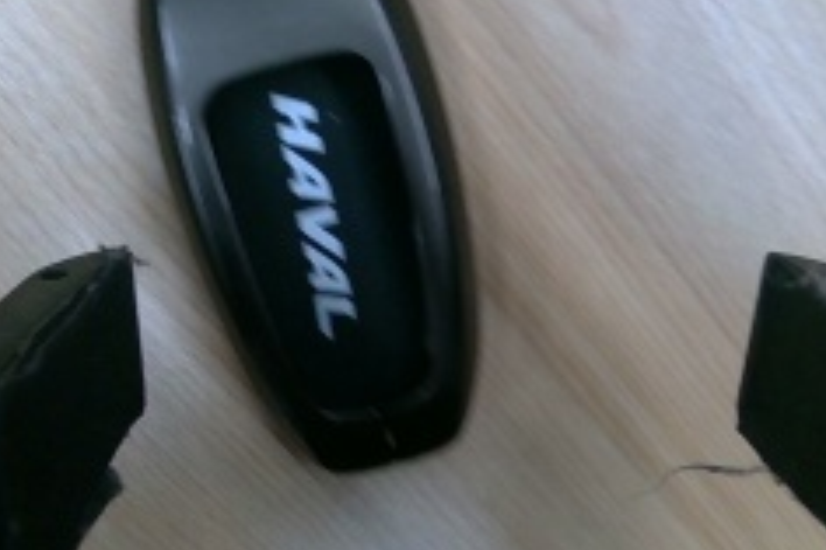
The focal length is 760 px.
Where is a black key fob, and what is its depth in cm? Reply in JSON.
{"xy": [288, 64], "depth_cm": 10.8}
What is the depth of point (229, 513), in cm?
14.3
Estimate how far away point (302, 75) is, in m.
0.109
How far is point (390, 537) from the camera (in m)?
0.147
